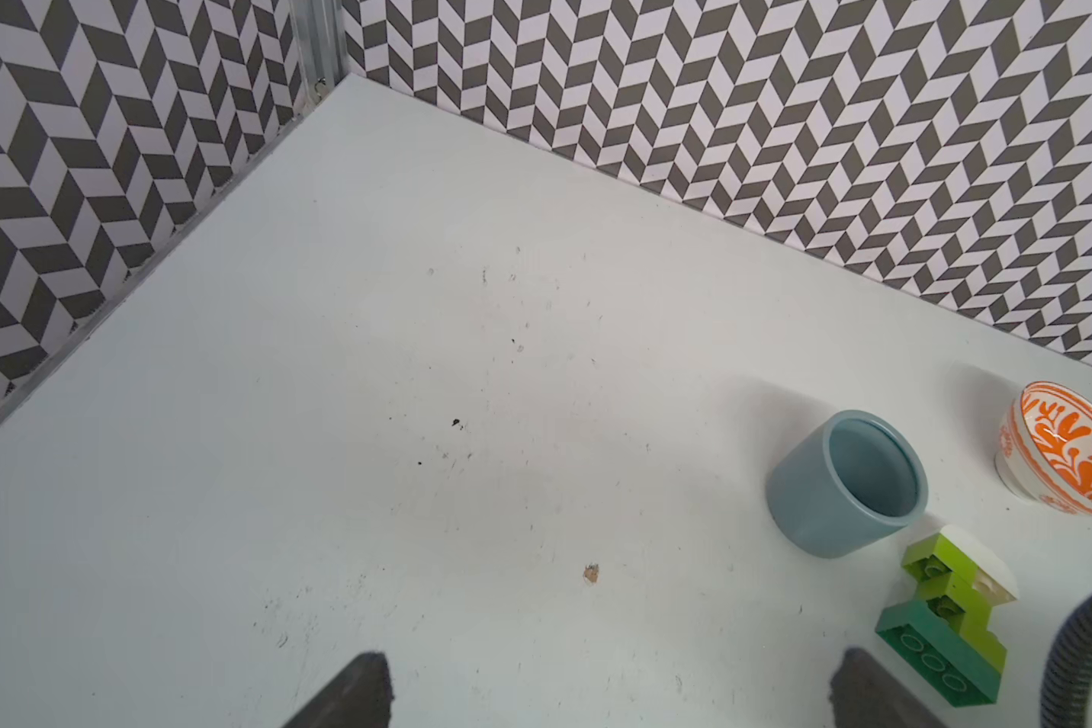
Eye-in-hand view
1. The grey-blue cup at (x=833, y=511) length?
~10.0 centimeters
